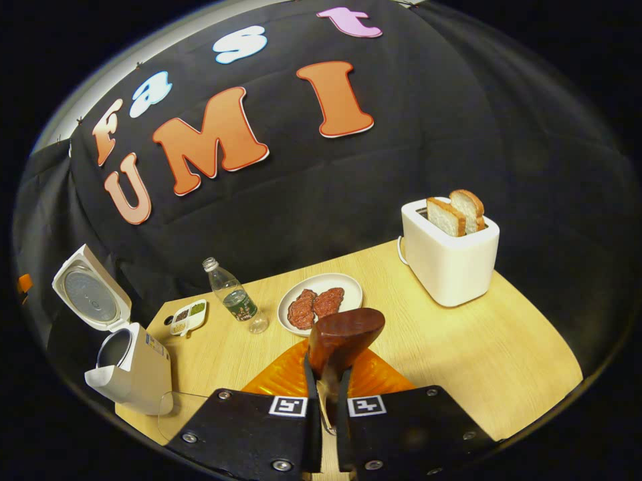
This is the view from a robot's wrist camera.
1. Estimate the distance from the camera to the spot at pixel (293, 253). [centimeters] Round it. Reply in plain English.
In camera coordinates, the spot at pixel (293, 253) has a depth of 74 cm.
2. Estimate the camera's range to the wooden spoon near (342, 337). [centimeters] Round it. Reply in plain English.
The wooden spoon near (342, 337) has a depth from the camera of 8 cm.
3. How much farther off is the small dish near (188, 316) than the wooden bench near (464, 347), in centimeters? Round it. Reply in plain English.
The depth of the small dish near (188, 316) minus the depth of the wooden bench near (464, 347) comes out to 33 cm.
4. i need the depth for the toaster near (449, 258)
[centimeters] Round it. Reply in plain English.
The estimated depth of the toaster near (449, 258) from the camera is 29 cm.
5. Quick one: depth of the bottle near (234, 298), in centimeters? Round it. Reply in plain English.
Relative to the camera, the bottle near (234, 298) sits at a depth of 41 cm.
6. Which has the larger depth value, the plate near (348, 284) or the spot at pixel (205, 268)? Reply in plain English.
Looking at the plate near (348, 284) and the spot at pixel (205, 268), the one further back is the plate near (348, 284).
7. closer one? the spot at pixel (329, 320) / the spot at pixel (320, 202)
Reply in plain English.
Depth-wise, of the spot at pixel (329, 320) and the spot at pixel (320, 202), the nearer is the spot at pixel (329, 320).
